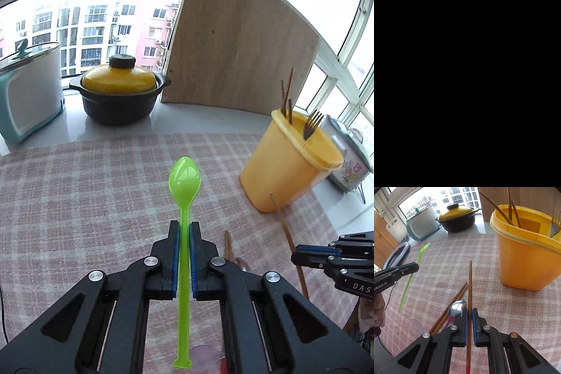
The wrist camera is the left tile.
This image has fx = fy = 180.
Which one's further back, the spot at [56, 177] or the spot at [310, 203]? -> spot at [310, 203]
How far off is the spot at [185, 183] from whoever took this picture, in millimeters? Leave out the unit. -> 130
How far apart are the spot at [310, 203] and the green spoon near [184, 184] in real space, point to point, in millimeters? Leave out the unit. -> 361
Camera distance of the green spoon near [184, 184], in millimeters? Leave out the unit. -> 130
At what distance from the camera does the spot at [215, 118] appear, in millimeters? Leave out the unit. -> 422
Please estimate how far the spot at [320, 199] lies from the spot at [56, 177]. (in millimeters) Leave out the unit. -> 563
